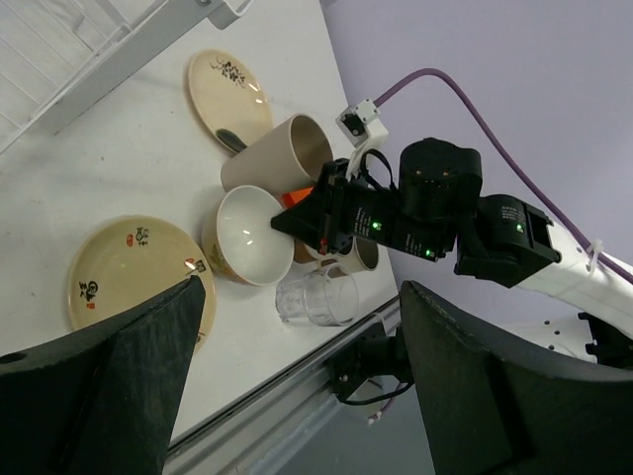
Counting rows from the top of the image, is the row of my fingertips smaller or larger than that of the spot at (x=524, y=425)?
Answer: Smaller
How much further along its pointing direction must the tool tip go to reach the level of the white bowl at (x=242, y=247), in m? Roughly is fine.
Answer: Around 0.22 m
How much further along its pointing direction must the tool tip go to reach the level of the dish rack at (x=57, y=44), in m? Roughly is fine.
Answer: Around 0.29 m
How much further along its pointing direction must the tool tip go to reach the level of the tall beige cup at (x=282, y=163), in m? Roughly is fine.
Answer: Around 0.27 m
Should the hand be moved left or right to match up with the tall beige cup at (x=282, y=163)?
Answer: Left
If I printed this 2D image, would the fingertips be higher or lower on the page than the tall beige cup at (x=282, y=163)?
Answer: Lower
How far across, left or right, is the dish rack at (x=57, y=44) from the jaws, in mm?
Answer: Left: 242 mm
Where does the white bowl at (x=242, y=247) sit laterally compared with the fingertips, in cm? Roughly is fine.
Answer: Left: 9 cm
